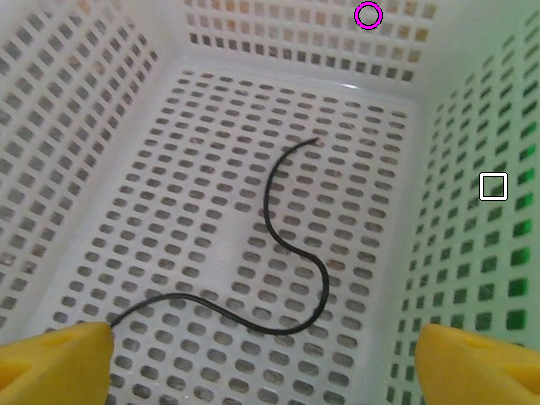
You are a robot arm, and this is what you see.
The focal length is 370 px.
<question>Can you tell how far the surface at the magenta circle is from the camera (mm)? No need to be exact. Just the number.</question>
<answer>224</answer>
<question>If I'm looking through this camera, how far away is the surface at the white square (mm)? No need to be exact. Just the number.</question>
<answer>146</answer>
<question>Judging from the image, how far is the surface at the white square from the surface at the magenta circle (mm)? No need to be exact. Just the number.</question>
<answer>136</answer>
